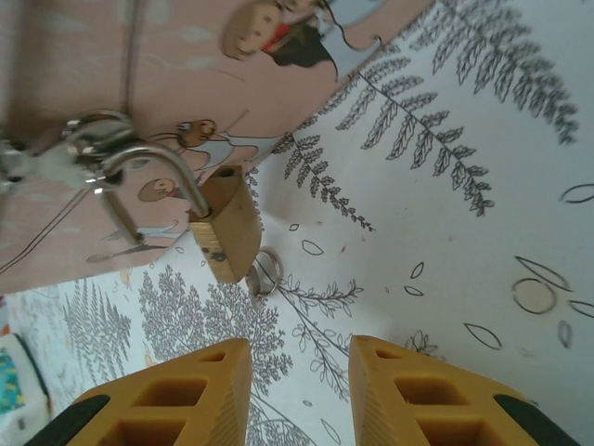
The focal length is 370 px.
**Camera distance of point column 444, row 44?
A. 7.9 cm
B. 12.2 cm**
A

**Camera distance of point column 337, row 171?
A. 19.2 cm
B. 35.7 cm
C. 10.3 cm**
C

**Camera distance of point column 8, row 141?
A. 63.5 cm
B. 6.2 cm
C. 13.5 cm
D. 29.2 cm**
B

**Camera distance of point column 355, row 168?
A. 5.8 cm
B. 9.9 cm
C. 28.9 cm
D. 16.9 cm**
B

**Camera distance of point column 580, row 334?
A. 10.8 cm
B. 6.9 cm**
B

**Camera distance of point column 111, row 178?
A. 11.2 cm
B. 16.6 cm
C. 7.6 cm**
C

